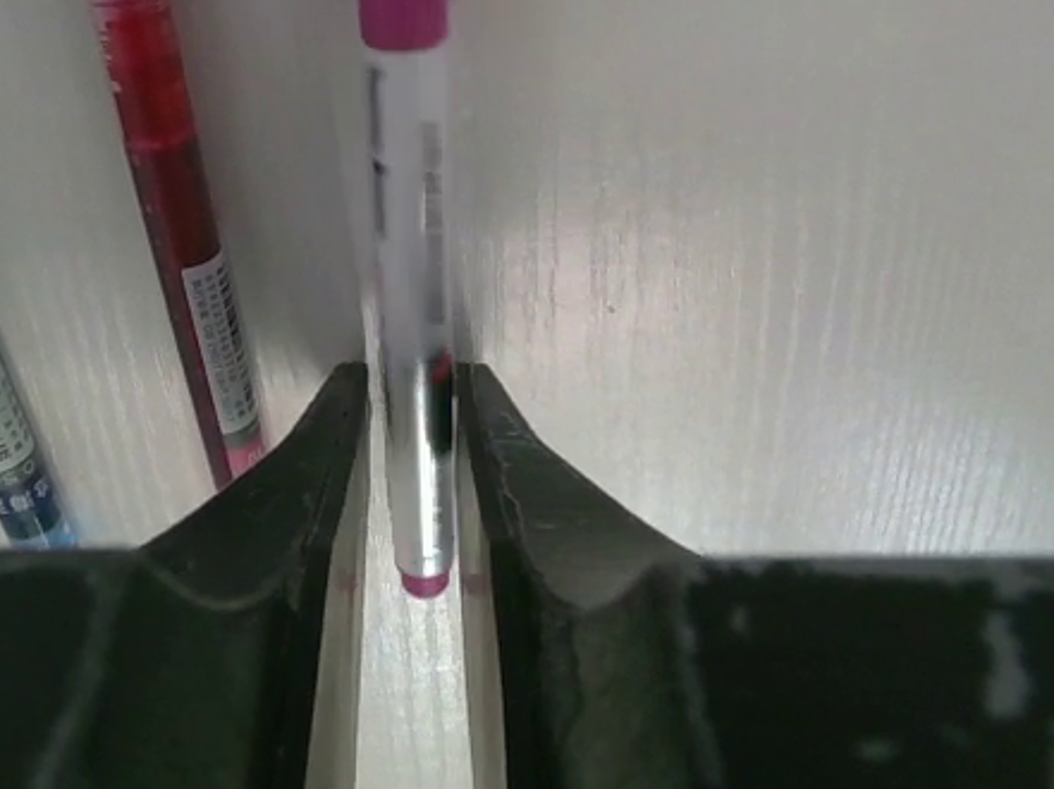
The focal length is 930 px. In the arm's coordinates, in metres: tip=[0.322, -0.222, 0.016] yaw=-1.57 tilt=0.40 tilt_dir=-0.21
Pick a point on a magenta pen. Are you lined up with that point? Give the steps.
Magenta pen: pixel (414, 268)
Where the gripper would land: (407, 385)
Gap right in the picture ~ 0.001 m
Gap up in the picture ~ 0.023 m
Picture right, in the arm's axes = (cos(yaw), sin(yaw)) = (cos(-1.57), sin(-1.57)) = (0.001, -1.000)
Picture up, in the arm's axes = (-sin(yaw), cos(yaw)) = (1.000, 0.001)
Move = gap right * picture right + gap up * picture up = 0.001 * (0.001, -1.000) + 0.023 * (1.000, 0.001) = (0.023, -0.001) m
Target = tip + move = (0.322, -0.222) + (0.023, -0.001) = (0.345, -0.223) m
Length of the move = sqrt(0.023**2 + (-0.001)**2) = 0.023 m
Lined up (within 0.02 m)? 0.023 >= 0.02, so no
